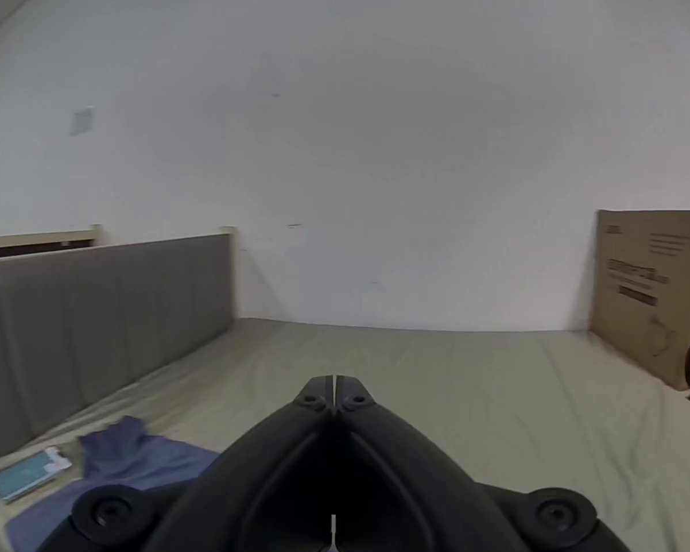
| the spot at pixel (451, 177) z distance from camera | 44.9 inches. |
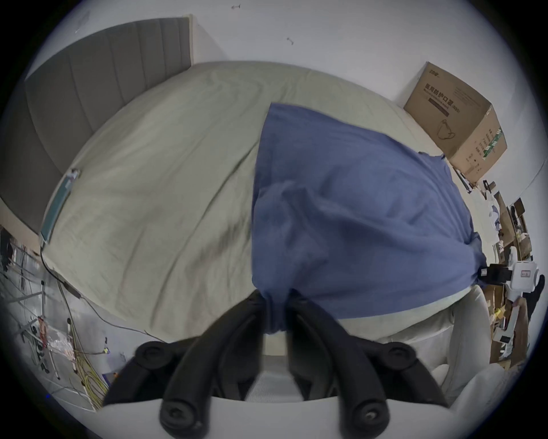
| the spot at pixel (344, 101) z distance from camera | 15.8 inches. |
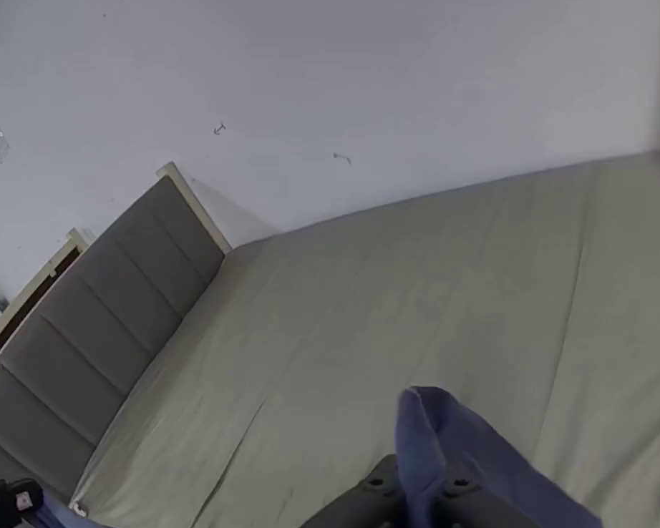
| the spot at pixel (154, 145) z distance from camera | 51.9 inches. |
